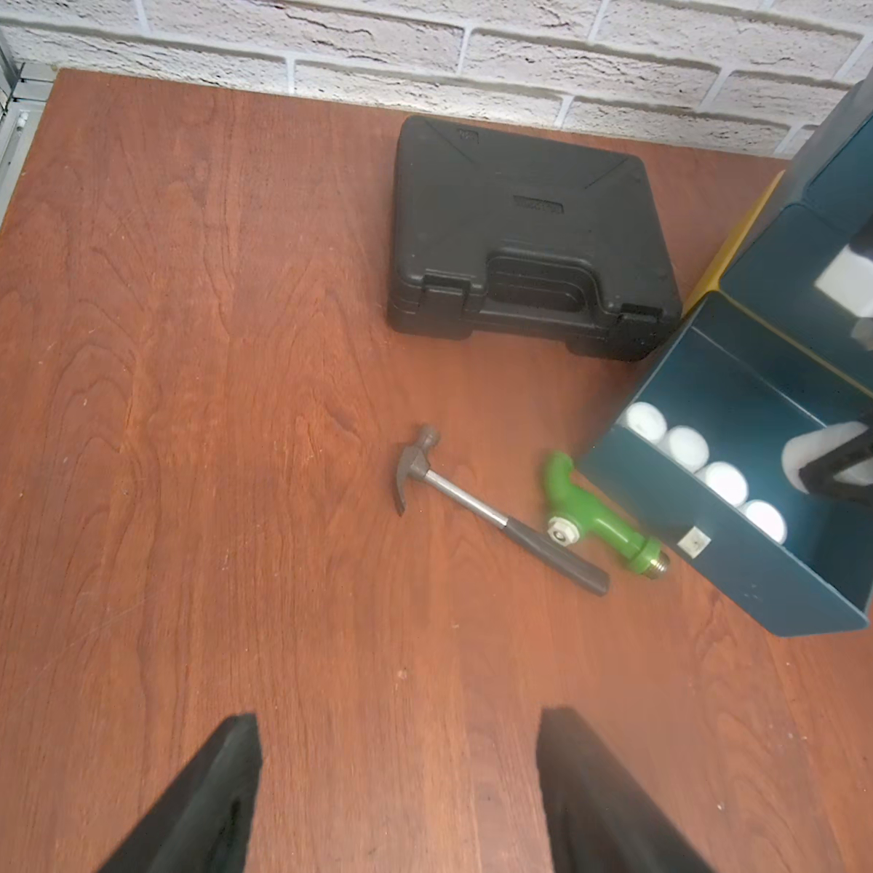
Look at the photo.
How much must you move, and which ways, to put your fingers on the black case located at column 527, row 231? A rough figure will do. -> Right 99 mm / up 57 mm / forward 358 mm
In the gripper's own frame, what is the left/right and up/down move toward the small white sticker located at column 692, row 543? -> Right 200 mm / down 120 mm
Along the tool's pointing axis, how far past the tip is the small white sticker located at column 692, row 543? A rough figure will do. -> 212 mm
